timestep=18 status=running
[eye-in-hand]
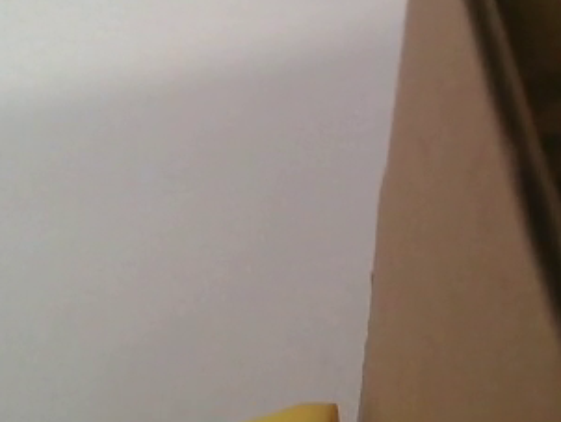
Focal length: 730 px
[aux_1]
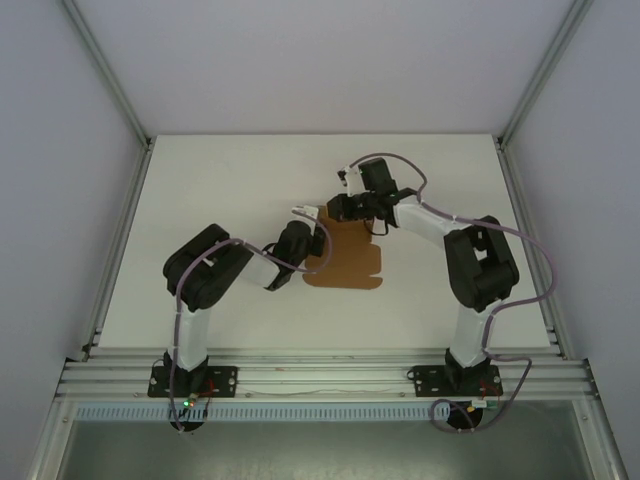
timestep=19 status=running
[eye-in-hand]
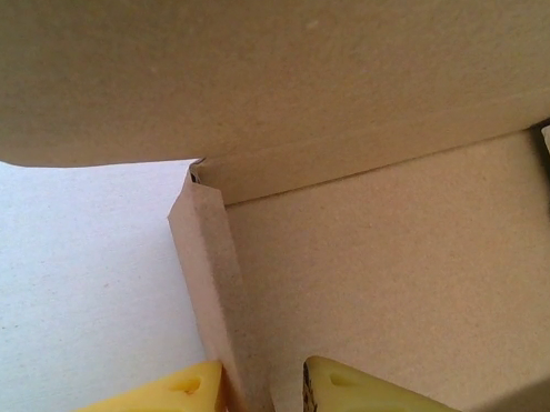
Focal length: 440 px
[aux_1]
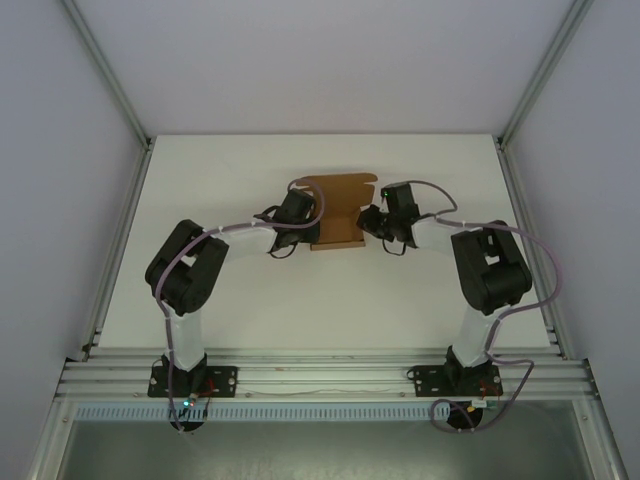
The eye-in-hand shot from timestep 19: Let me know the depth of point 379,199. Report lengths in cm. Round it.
14 cm

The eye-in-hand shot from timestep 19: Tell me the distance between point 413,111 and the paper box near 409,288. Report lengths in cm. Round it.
7 cm

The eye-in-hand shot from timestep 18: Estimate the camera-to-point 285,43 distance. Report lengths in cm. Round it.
17 cm

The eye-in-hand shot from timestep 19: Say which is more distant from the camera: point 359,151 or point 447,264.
Point 447,264

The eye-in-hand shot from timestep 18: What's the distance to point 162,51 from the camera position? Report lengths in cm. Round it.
17 cm

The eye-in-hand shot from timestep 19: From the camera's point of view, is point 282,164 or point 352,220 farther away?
Point 352,220

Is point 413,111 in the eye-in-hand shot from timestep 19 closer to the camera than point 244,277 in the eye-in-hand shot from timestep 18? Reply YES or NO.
YES

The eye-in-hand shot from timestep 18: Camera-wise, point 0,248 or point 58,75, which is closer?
Point 0,248

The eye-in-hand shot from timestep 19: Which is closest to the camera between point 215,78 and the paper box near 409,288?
Point 215,78

